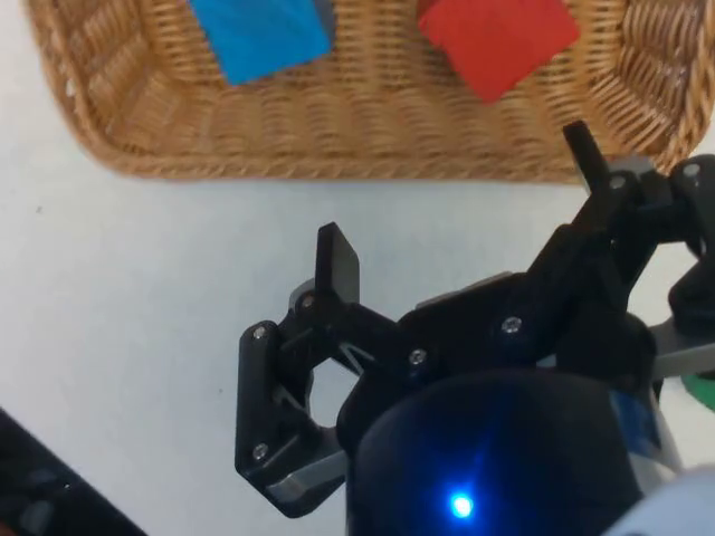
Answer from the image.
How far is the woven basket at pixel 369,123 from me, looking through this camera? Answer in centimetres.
About 34.2 cm

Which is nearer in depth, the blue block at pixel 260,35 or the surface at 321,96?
The blue block at pixel 260,35

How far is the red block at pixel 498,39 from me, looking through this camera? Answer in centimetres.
About 28.1 cm

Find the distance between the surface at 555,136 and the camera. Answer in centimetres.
About 33.5 cm

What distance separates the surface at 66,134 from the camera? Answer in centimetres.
About 40.0 cm

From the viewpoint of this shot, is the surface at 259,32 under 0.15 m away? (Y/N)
N

